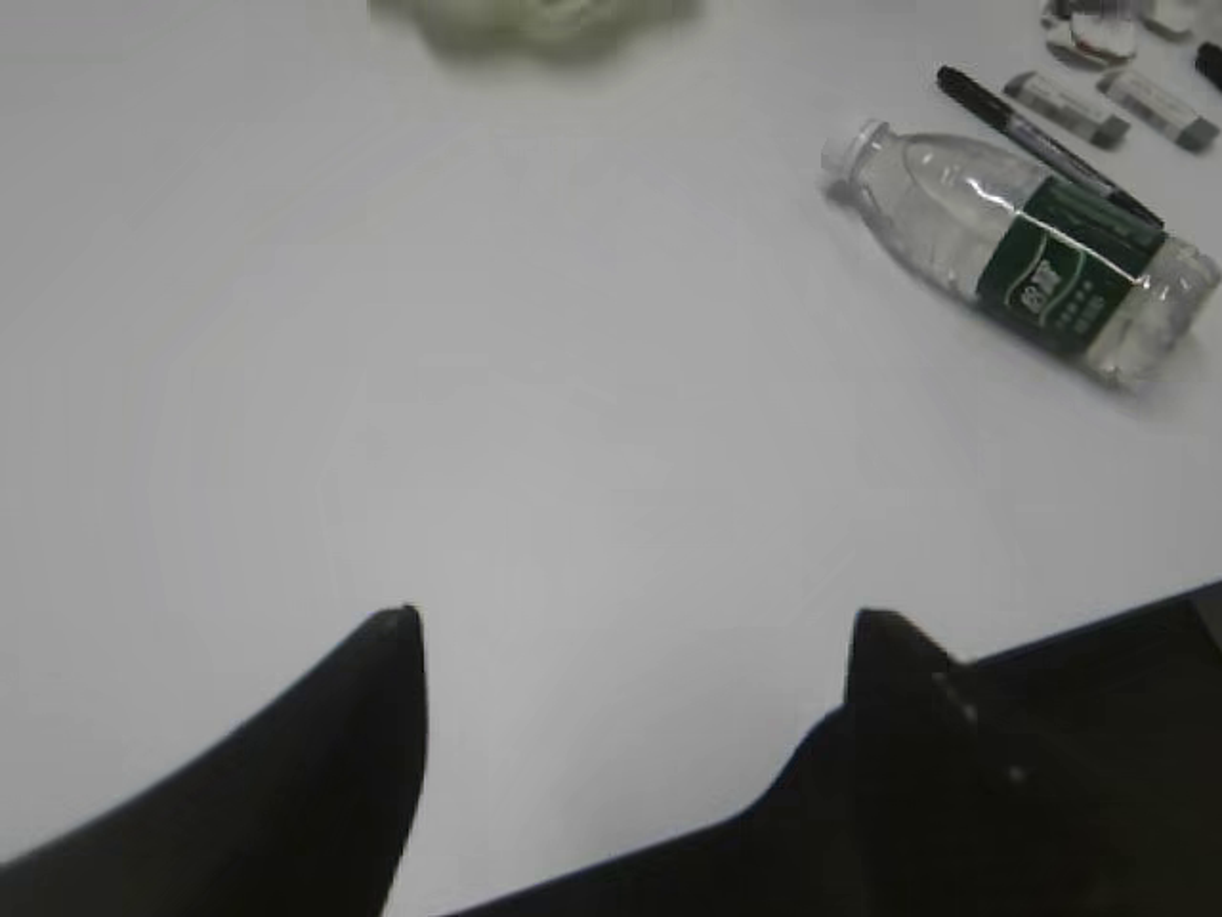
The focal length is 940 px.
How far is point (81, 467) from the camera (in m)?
0.41
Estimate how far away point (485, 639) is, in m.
0.37
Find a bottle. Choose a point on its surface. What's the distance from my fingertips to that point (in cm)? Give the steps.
Where the fingertips would meet: at (629, 672), depth: about 12.0 cm
Bottle: at (1028, 247), depth: about 39.8 cm
Ahead = object depth - fingertip depth = 39.8 - 12.0 = 27.8 cm
Right of the fingertips: about 17.3 cm
Down from the fingertips: about -10.6 cm
Total distance = sqrt(ahead^2 + right^2 + down^2) = sqrt(27.8^2 + 17.3^2 + (-10.6)^2) = 34.4 cm
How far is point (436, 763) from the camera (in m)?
0.34
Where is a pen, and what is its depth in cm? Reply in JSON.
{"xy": [957, 85], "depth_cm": 50.3}
